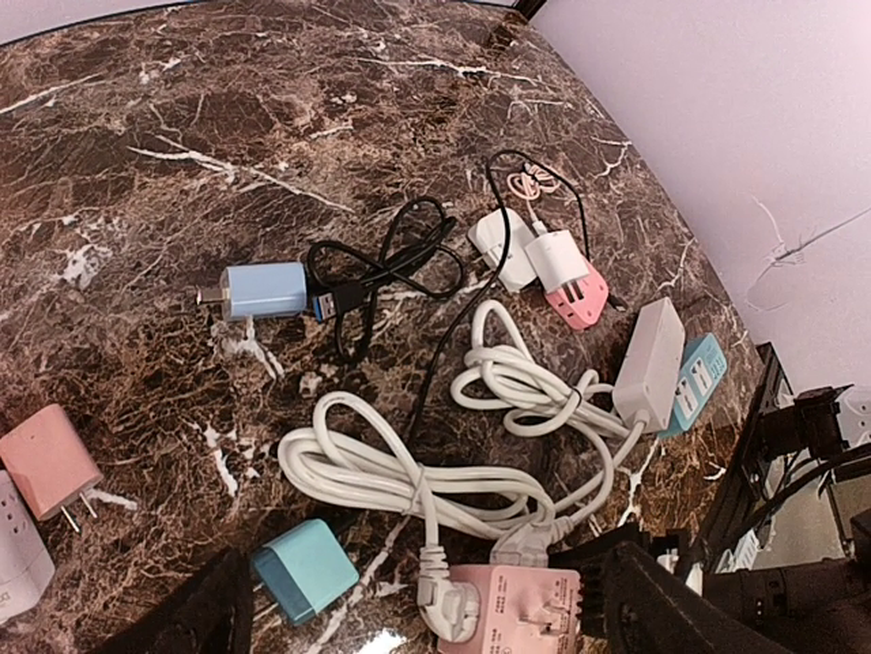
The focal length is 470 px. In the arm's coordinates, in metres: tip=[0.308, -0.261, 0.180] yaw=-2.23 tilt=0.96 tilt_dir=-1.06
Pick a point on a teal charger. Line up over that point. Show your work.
Teal charger: at (306, 571)
Where the gripper would land: (293, 550)
Offset right in the picture ≈ 0.007 m
Offset up in the picture ≈ -0.011 m
Picture right, in the arm's axes = (cos(yaw), sin(yaw)) = (cos(-2.23), sin(-2.23)) = (-0.612, -0.790)
Picture up, in the arm's axes = (-sin(yaw), cos(yaw)) = (0.790, -0.612)
Move = offset right · picture right + offset up · picture up = 0.007 · (-0.612, -0.790) + (-0.011) · (0.790, -0.612) = (-0.013, 0.001) m
Goal = tip + move = (0.308, -0.261) + (-0.013, 0.001) = (0.295, -0.260) m
Distance to move = √((-0.013)² + 0.001²) = 0.013 m
Lined up already (within 0.02 m)? 0.013 < 0.02, so yes
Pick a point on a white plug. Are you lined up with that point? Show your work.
White plug: at (487, 235)
Where the gripper would land: (293, 550)
Offset right in the picture ≈ 0.135 m
Offset up in the picture ≈ 0.232 m
Picture right, in the arm's axes = (cos(yaw), sin(yaw)) = (cos(-2.23), sin(-2.23)) = (-0.612, -0.790)
Picture up, in the arm's axes = (-sin(yaw), cos(yaw)) = (0.790, -0.612)
Move = offset right · picture right + offset up · picture up = 0.135 · (-0.612, -0.790) + 0.232 · (0.790, -0.612) = (0.101, -0.249) m
Goal = tip + move = (0.308, -0.261) + (0.101, -0.249) = (0.409, -0.510) m
Distance to move = √(0.101² + (-0.249)²) = 0.269 m
Lined up (within 0.02 m)? 0.269 ≥ 0.02, so no
